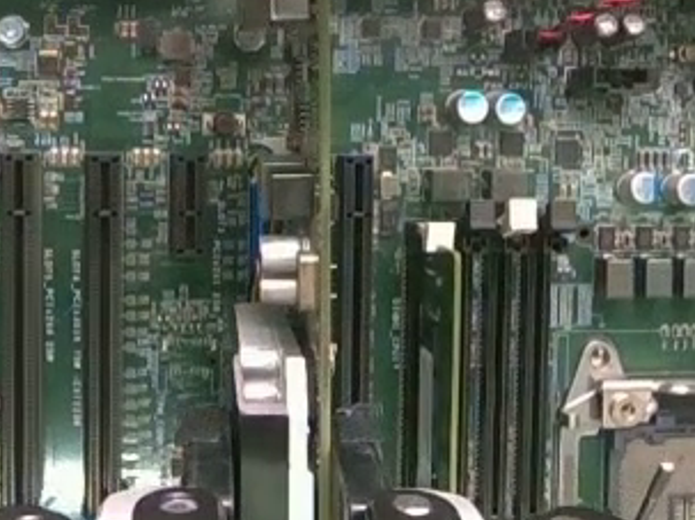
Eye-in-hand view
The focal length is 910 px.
Prompt: How far away does the spot at pixel <455, 266> sit from the point where this was shot? [cm] A rough figure will do. Answer in a sentence.
Response: From the viewpoint of this photo, the spot at pixel <455, 266> is 21 cm away.

Prompt: Of the spot at pixel <430, 301> and the spot at pixel <659, 507>, which has the smaller depth? Answer in a sentence.
Response: Comparing how far the spot at pixel <430, 301> and the spot at pixel <659, 507> are from the camera, the nearer is the spot at pixel <430, 301>.

Prompt: What's the distance from my viewpoint to the spot at pixel <159, 214>? [cm] A rough figure will do. Answer in a sentence.
Response: Along the camera's viewing axis, the spot at pixel <159, 214> is 22 cm out.

Prompt: From the camera's point of view, is the spot at pixel <159, 413> more than 10 cm away?
Response: yes

Prompt: camera to the spot at pixel <471, 101> distance pls
[cm] A rough figure will do. Answer in a sentence.
Response: The spot at pixel <471, 101> is at a depth of 23 cm.

